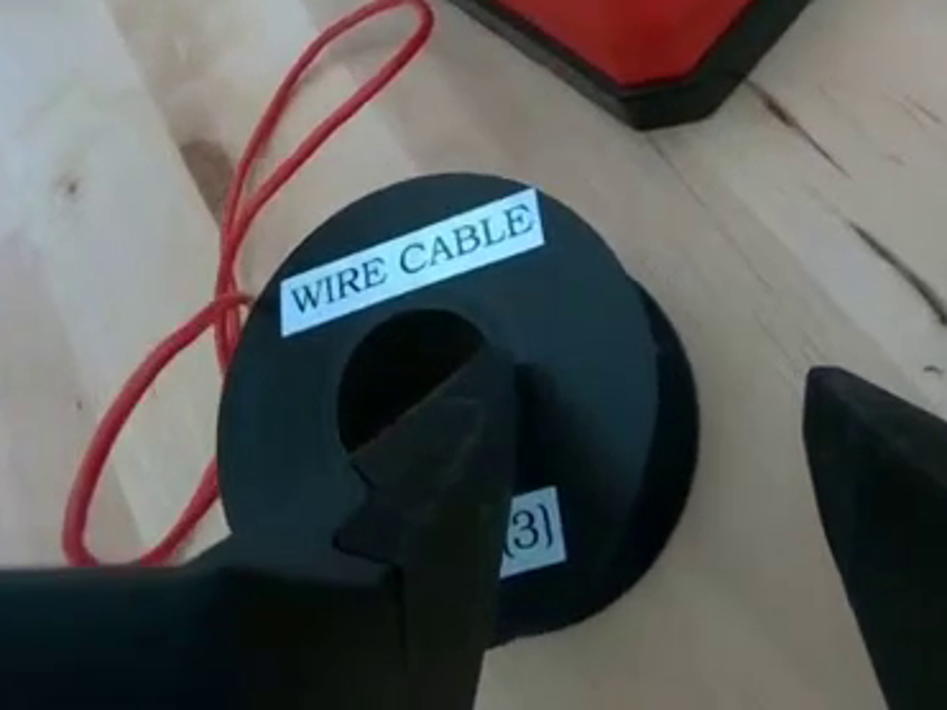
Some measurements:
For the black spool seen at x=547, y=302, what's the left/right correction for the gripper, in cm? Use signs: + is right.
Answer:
-1.6
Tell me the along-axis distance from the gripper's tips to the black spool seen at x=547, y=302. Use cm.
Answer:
0.7
